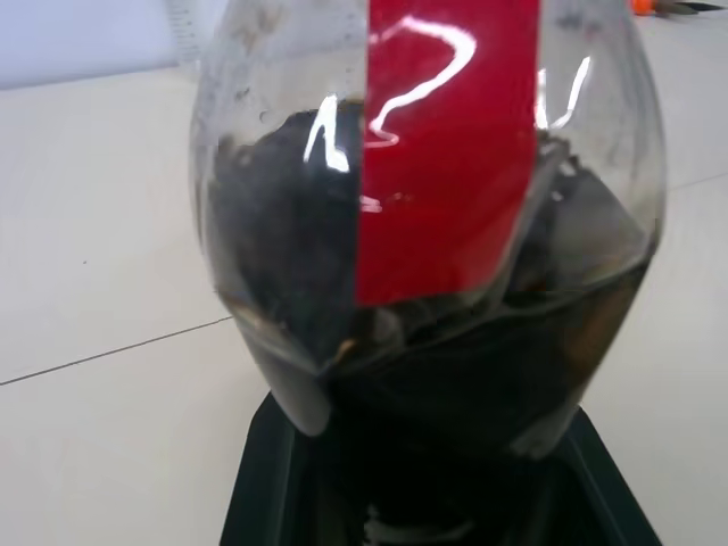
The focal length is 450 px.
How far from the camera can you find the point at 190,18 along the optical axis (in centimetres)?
40.6

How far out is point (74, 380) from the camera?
15.2 cm

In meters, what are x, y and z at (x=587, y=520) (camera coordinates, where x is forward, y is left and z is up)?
(0.059, -0.030, -0.033)

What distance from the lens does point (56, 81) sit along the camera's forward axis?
424 millimetres

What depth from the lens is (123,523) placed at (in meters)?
0.115

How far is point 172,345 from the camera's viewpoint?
0.163 m

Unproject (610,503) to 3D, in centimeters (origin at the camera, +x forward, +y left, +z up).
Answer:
(5.8, -3.3, -3.0)

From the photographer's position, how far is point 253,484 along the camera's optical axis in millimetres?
60

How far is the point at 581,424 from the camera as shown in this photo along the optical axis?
0.239 ft

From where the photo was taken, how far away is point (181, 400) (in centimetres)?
14.4

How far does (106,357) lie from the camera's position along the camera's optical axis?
0.523 ft
